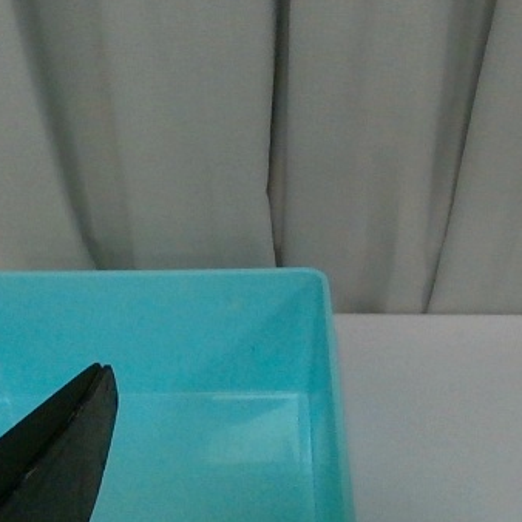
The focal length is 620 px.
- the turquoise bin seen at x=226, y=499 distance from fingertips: 0.302 metres
